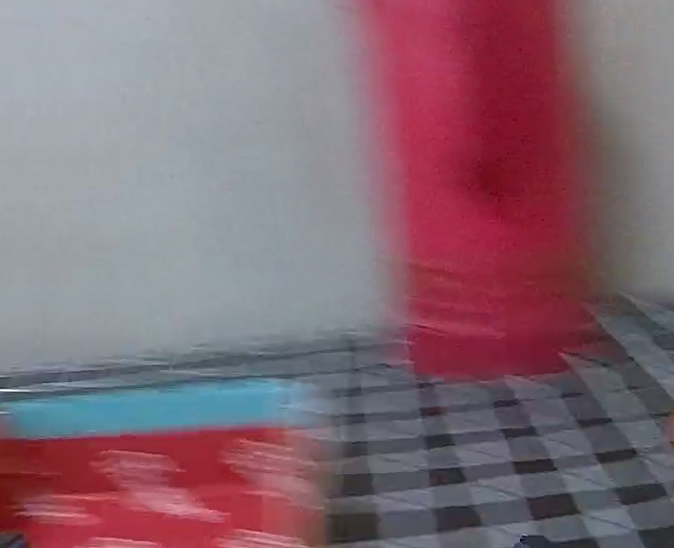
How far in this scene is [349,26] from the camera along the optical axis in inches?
22.13

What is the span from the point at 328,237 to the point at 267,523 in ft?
1.010

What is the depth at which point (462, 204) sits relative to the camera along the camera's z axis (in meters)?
0.445

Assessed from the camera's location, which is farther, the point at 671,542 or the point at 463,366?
the point at 463,366

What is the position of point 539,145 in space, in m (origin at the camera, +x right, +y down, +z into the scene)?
(0.125, -0.081, 0.437)

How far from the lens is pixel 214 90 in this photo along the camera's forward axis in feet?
1.880

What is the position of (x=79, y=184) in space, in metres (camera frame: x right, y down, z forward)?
(-0.215, -0.079, 0.588)

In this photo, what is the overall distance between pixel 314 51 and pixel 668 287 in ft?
1.192

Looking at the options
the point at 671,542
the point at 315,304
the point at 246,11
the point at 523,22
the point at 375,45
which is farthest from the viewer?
the point at 315,304

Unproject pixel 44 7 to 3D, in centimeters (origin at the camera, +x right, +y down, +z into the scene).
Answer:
(-24.1, -23.3, 55.6)

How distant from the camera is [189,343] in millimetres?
616

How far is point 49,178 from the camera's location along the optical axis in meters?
0.587

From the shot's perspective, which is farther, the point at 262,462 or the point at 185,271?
the point at 185,271

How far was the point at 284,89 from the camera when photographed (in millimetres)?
573

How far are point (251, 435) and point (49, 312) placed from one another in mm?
334

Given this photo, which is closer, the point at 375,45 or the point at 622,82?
the point at 375,45

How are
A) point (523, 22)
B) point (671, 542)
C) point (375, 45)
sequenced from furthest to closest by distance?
point (375, 45) → point (523, 22) → point (671, 542)

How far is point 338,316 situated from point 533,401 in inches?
8.55

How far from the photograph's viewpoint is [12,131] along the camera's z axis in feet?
1.894

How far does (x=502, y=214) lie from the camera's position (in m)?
0.444

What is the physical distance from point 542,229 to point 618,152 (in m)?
0.185

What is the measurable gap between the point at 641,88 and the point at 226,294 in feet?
1.295

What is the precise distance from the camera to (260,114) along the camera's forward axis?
577mm
